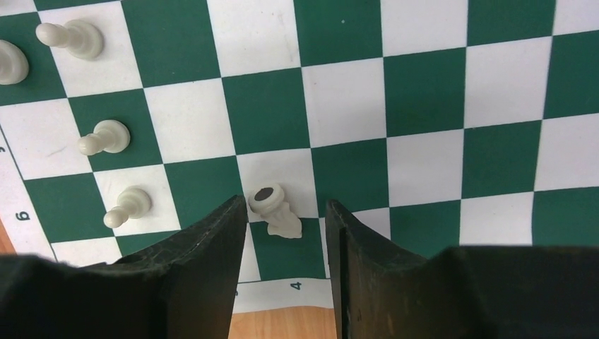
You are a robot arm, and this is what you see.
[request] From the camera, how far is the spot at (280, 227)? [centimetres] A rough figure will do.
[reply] 15 cm.
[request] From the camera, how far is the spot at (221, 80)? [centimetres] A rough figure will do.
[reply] 14 cm.
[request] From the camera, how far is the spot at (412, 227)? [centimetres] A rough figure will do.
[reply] 16 cm.
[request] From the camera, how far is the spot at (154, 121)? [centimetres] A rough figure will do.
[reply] 14 cm.
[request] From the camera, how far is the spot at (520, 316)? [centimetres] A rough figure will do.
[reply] 3 cm.
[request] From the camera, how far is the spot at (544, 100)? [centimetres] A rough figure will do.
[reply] 14 cm.
